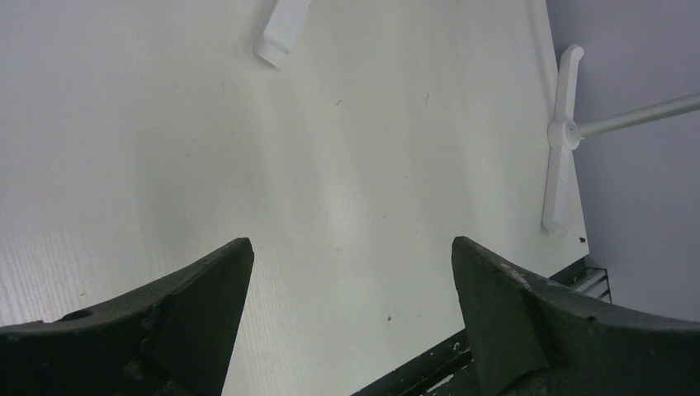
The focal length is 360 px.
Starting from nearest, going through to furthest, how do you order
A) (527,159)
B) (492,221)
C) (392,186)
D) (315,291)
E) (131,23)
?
1. (131,23)
2. (315,291)
3. (392,186)
4. (492,221)
5. (527,159)

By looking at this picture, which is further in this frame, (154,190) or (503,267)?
(154,190)

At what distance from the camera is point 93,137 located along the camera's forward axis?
26.5 centimetres

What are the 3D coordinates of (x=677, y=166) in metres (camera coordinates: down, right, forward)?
(-0.055, 0.537, 0.590)

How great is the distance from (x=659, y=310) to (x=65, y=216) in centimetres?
88.2

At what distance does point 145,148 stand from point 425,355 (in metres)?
0.373

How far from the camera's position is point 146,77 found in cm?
28.7

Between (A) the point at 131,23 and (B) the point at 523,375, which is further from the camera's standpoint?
(A) the point at 131,23

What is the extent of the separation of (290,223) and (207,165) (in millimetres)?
93

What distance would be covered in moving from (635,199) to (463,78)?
1.375 feet

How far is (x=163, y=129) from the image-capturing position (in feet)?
0.956

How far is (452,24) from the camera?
1.657 ft

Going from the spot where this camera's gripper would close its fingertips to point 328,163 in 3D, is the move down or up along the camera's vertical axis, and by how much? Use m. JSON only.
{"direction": "up", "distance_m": 0.056}

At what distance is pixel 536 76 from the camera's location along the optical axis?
0.620 meters

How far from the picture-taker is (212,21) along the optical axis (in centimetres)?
32.0

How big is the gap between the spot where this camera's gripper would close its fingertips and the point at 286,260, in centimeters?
20.7

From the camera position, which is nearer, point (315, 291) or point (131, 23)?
point (131, 23)

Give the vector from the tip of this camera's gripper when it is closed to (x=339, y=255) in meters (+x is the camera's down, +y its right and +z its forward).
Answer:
(0.040, -0.015, 0.226)

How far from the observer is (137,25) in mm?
286

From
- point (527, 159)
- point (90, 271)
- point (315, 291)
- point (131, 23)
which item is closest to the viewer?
point (90, 271)

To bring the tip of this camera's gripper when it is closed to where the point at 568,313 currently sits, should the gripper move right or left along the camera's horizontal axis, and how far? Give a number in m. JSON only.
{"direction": "right", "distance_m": 0.044}

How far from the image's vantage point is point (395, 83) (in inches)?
17.16

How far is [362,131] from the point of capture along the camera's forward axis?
0.403 meters

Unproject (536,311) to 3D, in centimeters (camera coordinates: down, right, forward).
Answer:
(2.5, 4.1, 8.0)

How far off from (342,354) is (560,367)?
12.95 inches

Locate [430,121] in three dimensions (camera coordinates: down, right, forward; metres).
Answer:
(-0.101, 0.097, 0.464)

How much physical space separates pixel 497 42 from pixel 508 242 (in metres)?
0.316
